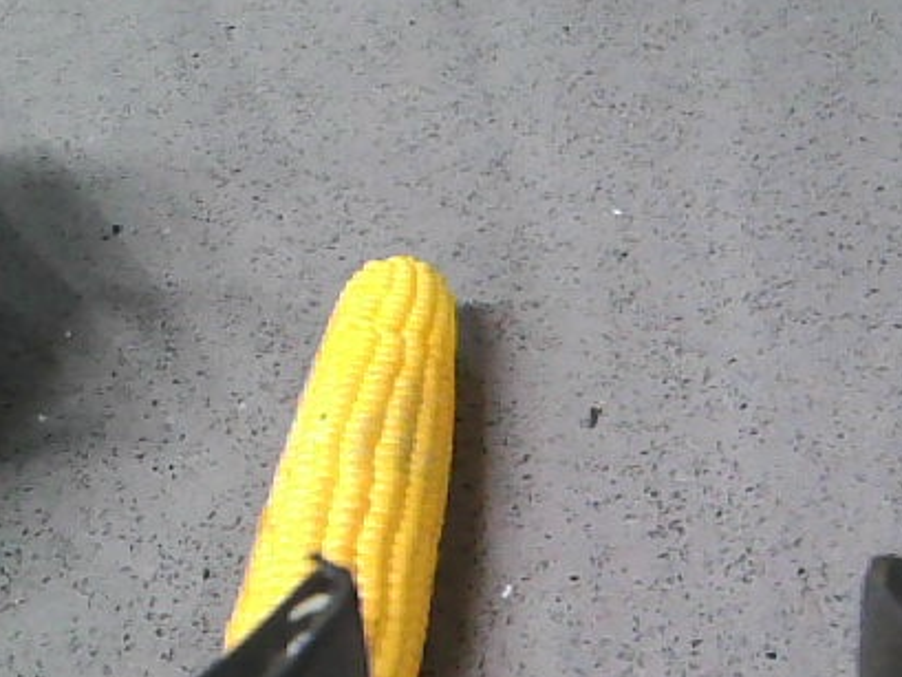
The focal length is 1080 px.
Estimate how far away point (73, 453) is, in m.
0.371
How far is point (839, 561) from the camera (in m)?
0.310
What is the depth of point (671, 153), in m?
0.434
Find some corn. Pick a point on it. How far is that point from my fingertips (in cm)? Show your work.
Where the fingertips would meet: at (612, 636), depth: about 11.7 cm
Corn: at (356, 503), depth: about 28.6 cm
Ahead = object depth - fingertip depth = 28.6 - 11.7 = 16.9 cm
Right of the fingertips: about -6.7 cm
Down from the fingertips: about 1.1 cm
Straight-line distance = sqrt(ahead^2 + right^2 + down^2) = sqrt(16.9^2 + (-6.7)^2 + 1.1^2) = 18.2 cm
